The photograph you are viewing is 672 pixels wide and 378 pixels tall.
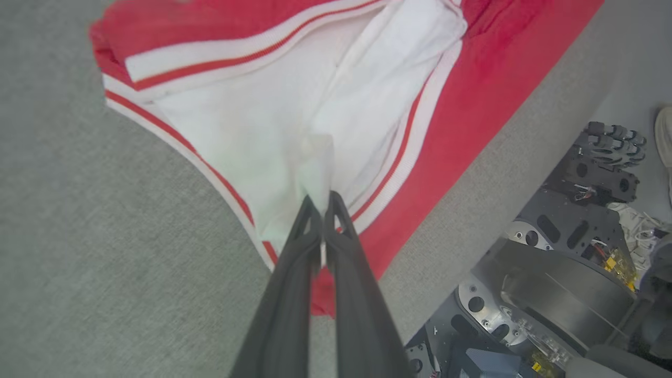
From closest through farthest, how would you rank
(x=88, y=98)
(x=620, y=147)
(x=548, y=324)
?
(x=88, y=98)
(x=548, y=324)
(x=620, y=147)

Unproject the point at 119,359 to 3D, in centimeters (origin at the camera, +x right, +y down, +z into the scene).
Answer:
(-12.7, 10.6, 14.0)

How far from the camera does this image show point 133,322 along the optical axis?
0.141 m

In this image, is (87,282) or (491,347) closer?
(87,282)

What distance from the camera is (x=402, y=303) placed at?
17.8 cm

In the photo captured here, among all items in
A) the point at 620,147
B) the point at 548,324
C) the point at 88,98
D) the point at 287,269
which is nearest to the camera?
the point at 287,269

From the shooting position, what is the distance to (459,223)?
0.592 feet

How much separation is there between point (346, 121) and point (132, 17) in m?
0.122

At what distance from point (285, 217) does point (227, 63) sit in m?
0.087

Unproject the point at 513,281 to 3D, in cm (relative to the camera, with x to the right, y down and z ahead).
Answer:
(25.9, 14.9, 36.6)

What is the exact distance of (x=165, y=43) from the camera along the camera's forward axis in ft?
0.409

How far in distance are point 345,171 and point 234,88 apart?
75 mm

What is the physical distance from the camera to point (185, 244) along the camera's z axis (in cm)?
14.4

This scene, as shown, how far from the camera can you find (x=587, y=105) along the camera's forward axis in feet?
0.657

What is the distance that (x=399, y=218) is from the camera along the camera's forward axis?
0.165m

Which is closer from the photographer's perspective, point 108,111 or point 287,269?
point 287,269

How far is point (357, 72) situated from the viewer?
141 millimetres

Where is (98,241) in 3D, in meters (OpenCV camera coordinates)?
(-0.132, 0.034, 0.136)

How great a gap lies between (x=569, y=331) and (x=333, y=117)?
37.7cm

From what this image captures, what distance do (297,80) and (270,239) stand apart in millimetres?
90

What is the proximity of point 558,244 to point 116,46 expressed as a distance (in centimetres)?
63.5

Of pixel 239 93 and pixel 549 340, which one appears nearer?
pixel 239 93

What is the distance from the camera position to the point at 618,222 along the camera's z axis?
0.461 meters
